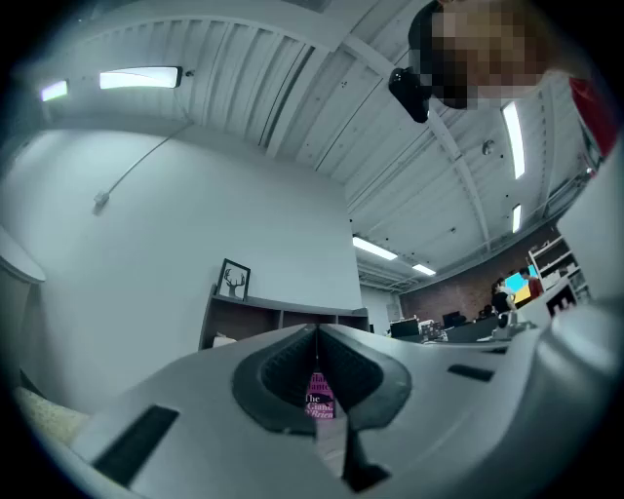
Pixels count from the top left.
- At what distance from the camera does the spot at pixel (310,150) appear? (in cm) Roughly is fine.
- 150 centimeters from the camera.
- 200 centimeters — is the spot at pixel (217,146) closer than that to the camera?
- Yes.
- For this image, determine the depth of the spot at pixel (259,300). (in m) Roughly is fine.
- It's roughly 0.72 meters from the lens.
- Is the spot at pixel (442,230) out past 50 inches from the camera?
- Yes.
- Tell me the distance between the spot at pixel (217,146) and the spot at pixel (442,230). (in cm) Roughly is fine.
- Straight line: 390 centimeters.
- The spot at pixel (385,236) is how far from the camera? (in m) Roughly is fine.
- That's 2.76 meters.
